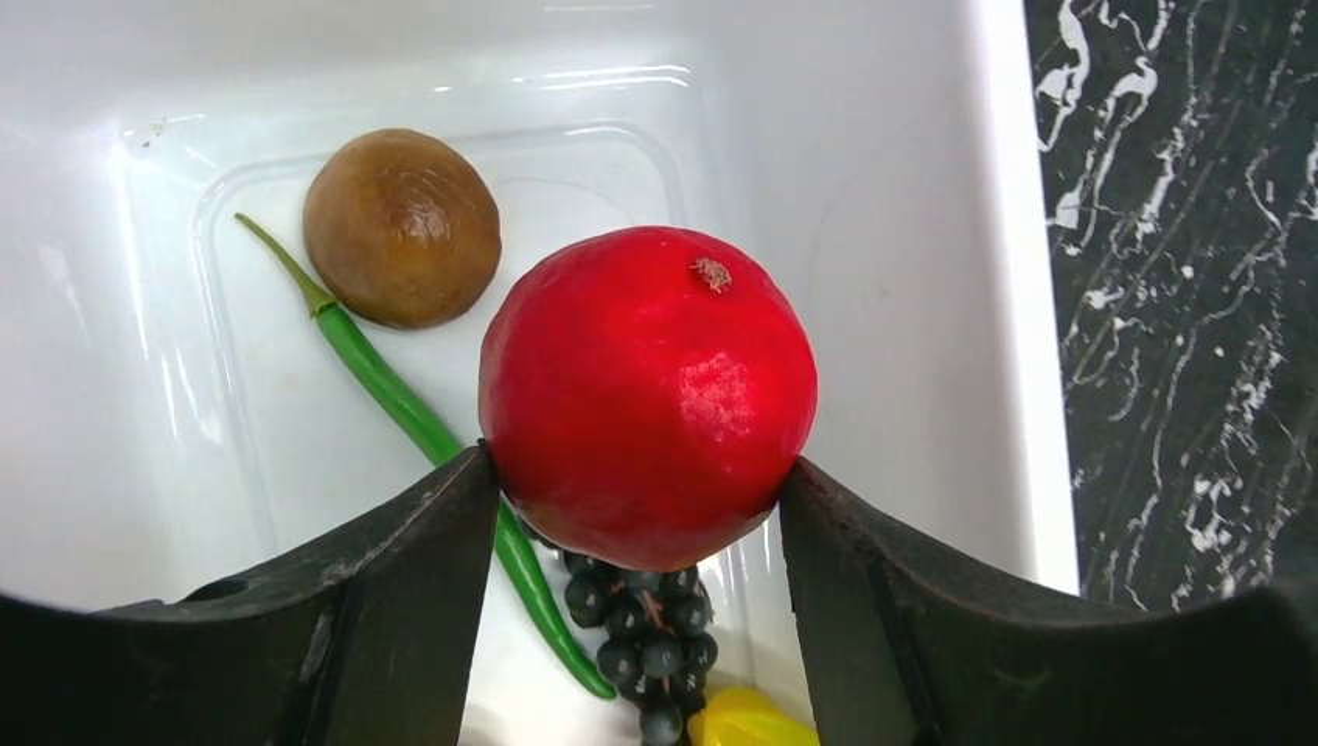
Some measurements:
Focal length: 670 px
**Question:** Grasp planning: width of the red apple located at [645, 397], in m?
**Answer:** The red apple located at [645, 397]: about 0.065 meters.

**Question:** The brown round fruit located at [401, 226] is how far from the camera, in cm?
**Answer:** Somewhere near 24.7 centimeters.

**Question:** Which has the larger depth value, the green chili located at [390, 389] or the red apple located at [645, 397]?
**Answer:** The more distant is the green chili.

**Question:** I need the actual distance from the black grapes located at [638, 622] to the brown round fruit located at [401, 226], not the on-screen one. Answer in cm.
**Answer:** ~18.1 centimeters

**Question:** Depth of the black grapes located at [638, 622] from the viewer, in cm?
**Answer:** It's roughly 27.5 centimeters from the lens.

